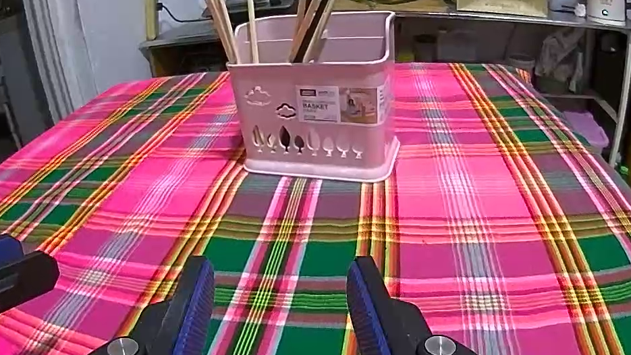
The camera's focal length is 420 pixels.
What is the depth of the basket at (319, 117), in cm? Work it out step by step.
Physical span ≈ 14.2 cm
Opposite edges: (235, 102), (391, 95)
Apparent span = √((391 - 235)² + (102 - 95)²) = 156 px
Depth = focal length × physical span / apparent span = 420 × 14.2 / 156 = 38.2 cm
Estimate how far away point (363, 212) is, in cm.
32.6
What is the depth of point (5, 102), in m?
2.068
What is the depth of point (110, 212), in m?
0.374
